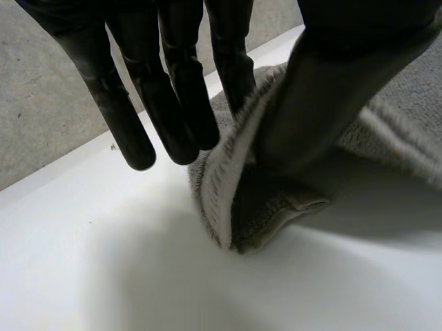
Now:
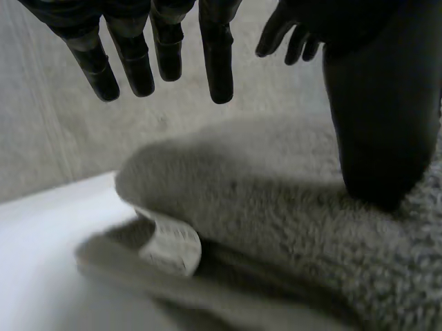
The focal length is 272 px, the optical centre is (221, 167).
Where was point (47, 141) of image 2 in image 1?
[42, 109]
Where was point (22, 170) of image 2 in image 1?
[23, 138]
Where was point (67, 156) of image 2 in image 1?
[62, 123]
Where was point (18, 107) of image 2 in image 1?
[11, 77]
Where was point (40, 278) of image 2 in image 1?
[73, 216]
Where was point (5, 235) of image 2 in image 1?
[23, 194]
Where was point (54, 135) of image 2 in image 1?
[48, 104]
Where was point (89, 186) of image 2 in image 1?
[88, 149]
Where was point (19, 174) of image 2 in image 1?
[21, 141]
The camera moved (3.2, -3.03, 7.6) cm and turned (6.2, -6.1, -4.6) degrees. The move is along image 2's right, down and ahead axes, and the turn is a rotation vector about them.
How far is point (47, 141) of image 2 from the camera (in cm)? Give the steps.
Same point in image 1: (42, 109)
Lens distortion: small
Corrected for the turn = (42, 109) rotated by (-6.2, 6.1, 4.6) degrees = (87, 130)
Parallax in x = 87 − 47 = 40 px
Pixels from centre = 87 − 221 = -134 px
Depth = (focal length × move right − pixels from centre × move ahead) / parallax = (272 × 3.2 − (-134) × 7.6) / 40 = (870.4 − (-1018.4)) / 40 = 1888.8 / 40 = 47.2 cm
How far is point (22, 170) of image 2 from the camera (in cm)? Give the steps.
Same point in image 1: (23, 138)
Lens distortion: small
Corrected for the turn = (23, 138) rotated by (-6.2, 6.1, 4.6) degrees = (67, 155)
Parallax in x = 67 − 22 = 45 px
Pixels from centre = 67 − 221 = -154 px
Depth = (focal length × move right − pixels from centre × move ahead) / parallax = (272 × 3.2 − (-154) × 7.6) / 45 = (870.4 − (-1170.4)) / 45 = 2040.8 / 45 = 45.4 cm
